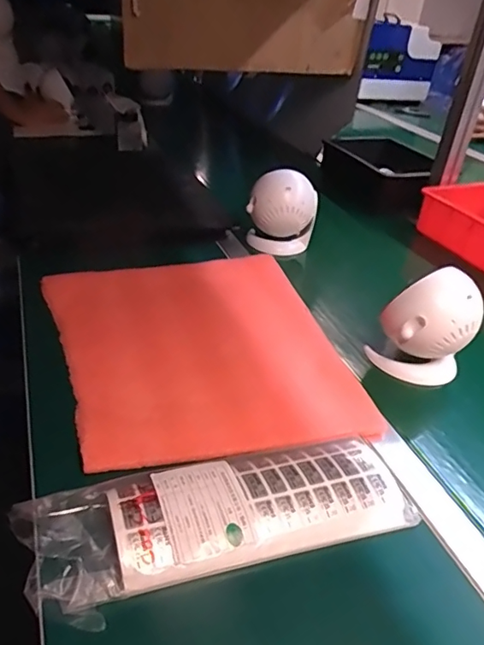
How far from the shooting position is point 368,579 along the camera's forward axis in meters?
0.43

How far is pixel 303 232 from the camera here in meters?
0.96

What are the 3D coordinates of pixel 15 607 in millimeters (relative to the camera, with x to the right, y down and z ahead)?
(-620, 784, 1344)

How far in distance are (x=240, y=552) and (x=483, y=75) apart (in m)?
0.96

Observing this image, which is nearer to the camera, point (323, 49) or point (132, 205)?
point (323, 49)

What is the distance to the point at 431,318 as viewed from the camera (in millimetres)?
616

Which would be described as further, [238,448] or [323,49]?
[323,49]

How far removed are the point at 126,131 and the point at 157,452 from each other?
99.9 centimetres

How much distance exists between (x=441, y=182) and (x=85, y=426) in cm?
88.0

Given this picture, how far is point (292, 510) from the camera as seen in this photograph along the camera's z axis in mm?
453

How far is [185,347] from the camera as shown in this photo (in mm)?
671

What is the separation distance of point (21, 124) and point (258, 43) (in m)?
0.68

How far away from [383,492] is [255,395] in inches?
7.44

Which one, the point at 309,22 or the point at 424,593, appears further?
the point at 309,22

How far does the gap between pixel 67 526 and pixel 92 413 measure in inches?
5.82

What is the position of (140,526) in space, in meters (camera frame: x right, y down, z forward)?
(-0.085, 0.172, 0.421)

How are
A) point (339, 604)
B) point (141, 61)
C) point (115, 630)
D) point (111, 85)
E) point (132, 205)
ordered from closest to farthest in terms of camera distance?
point (339, 604)
point (115, 630)
point (141, 61)
point (132, 205)
point (111, 85)

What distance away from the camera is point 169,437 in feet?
1.74

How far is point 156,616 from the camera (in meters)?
0.46

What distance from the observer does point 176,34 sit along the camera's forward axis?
1.13m

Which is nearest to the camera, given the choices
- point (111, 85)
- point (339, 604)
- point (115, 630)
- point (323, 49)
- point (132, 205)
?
point (339, 604)

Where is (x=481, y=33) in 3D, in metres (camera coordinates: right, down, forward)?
(0.415, -0.500, 0.950)

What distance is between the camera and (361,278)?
3.994 ft
